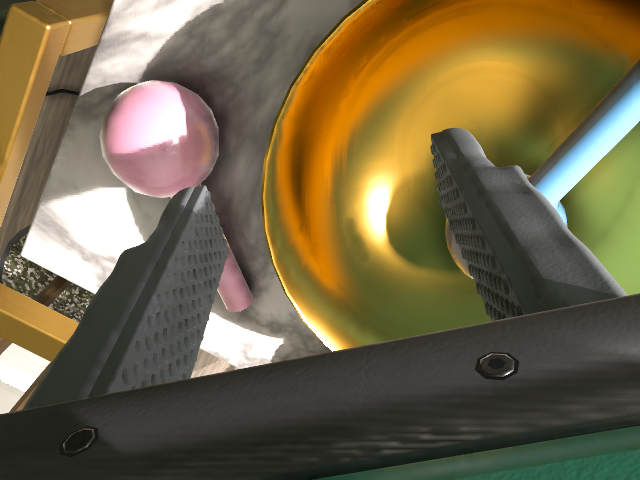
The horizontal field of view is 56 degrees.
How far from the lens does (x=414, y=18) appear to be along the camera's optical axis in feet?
0.815

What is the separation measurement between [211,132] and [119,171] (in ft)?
0.146

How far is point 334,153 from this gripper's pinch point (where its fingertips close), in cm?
10.1

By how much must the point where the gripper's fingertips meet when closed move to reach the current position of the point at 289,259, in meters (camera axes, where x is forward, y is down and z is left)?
(0.067, 0.022, 0.014)

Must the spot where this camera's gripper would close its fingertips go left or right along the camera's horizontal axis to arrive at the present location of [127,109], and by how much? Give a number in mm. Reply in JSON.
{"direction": "left", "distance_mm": 84}

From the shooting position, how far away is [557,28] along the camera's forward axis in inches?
10.01

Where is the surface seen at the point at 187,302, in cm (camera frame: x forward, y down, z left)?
(14.6, 1.5, 3.2)

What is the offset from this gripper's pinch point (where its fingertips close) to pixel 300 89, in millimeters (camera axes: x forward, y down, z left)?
(34, -41, 9)

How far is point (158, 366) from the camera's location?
122mm

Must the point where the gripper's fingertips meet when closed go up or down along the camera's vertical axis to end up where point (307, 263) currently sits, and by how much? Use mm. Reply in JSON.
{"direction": "down", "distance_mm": 24}

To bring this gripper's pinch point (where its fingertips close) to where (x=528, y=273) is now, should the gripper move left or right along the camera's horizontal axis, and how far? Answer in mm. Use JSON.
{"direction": "right", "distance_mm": 33}

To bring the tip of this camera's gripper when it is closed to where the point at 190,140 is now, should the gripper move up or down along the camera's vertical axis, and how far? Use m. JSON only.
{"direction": "up", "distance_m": 0.030}

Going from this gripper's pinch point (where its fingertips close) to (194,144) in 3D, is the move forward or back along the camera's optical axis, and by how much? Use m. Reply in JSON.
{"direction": "forward", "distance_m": 0.080}

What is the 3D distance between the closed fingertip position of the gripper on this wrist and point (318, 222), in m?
0.095

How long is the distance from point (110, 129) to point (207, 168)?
4.5 centimetres

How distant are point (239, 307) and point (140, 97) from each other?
126 millimetres

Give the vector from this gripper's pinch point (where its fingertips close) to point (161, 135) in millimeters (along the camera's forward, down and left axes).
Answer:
(72, -31, 69)

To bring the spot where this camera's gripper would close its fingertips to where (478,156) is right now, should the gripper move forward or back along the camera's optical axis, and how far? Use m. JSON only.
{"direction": "back", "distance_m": 0.033}

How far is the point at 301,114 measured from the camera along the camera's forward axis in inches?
9.62

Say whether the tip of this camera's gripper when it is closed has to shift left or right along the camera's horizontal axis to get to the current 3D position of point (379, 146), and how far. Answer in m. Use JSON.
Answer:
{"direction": "right", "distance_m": 0.027}
